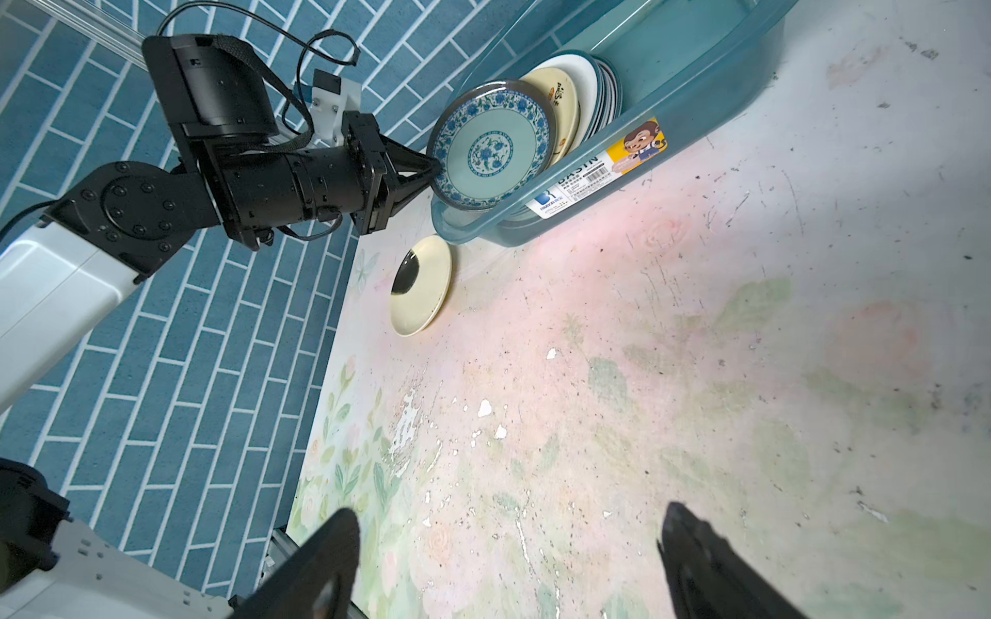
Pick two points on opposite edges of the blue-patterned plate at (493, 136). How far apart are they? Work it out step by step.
Actual size: about 14.6 cm
Opposite edges: (432, 184), (548, 99)
Size in the image = sqrt((548 - 432)^2 + (184 - 99)^2) = 144 px
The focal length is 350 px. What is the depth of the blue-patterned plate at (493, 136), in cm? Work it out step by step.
Depth = focal length * actual size / size in the image = 350 * 14.6 / 144 = 35.5 cm
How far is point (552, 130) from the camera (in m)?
0.36
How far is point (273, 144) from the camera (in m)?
0.29
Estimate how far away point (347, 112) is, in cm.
29.9
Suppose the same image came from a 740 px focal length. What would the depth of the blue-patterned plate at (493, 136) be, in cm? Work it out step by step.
Depth = focal length * actual size / size in the image = 740 * 14.6 / 144 = 75.0 cm
